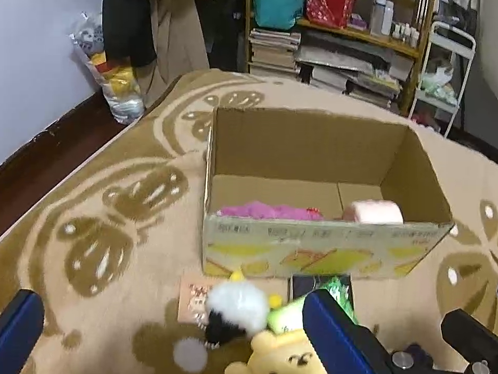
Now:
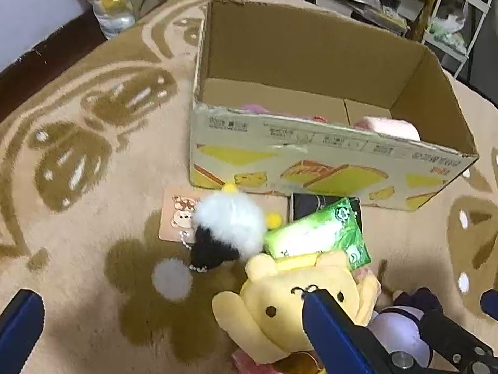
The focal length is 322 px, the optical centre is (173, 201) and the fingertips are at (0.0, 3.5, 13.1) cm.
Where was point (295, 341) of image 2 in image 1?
out of view
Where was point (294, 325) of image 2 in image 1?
out of view
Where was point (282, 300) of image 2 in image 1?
[282, 367]
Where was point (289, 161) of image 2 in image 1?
[286, 251]
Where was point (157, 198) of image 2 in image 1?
[175, 286]
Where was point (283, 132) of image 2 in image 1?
[279, 231]
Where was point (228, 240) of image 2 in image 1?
[236, 322]
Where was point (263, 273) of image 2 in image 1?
[266, 346]
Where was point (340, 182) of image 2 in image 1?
[331, 262]
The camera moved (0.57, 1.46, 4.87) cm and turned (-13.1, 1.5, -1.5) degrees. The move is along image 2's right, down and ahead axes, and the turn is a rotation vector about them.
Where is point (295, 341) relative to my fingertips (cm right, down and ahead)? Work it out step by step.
Same point in image 1: out of view, so can't triangulate
Depth by eye ≈ 16.9 cm
Right of the camera ≈ 7.3 cm
Down from the camera ≈ 8.4 cm
Offset = (right, down, depth) − fingertips = (7.3, 8.4, 16.9) − (0.0, 3.5, 13.1) = (7.3, 4.9, 3.8) cm
Would closing now pinch that exact spot? no
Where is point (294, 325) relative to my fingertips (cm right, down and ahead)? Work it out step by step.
Same point in image 1: out of view, so can't triangulate
Depth by eye ≈ 16.9 cm
Right of the camera ≈ 7.1 cm
Down from the camera ≈ 7.3 cm
Offset = (right, down, depth) − fingertips = (7.1, 7.3, 16.9) − (0.0, 3.5, 13.1) = (7.1, 3.8, 3.8) cm
Would closing now pinch that exact spot? no
